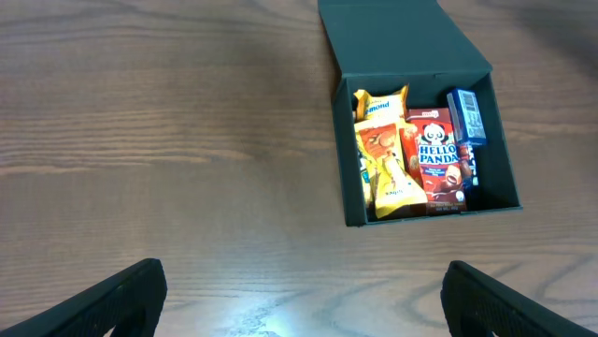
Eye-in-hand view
[INFO] gap fingertips the blue packet at x=470, y=135: 38 cm
[INFO] the box at x=399, y=43 left/right of gripper: right
[INFO] Up/down to aim the fingers at the box at x=399, y=43 (camera frame): up
[INFO] forward distance from the gripper tips along the gripper's axis to the box at x=399, y=43: 38 cm
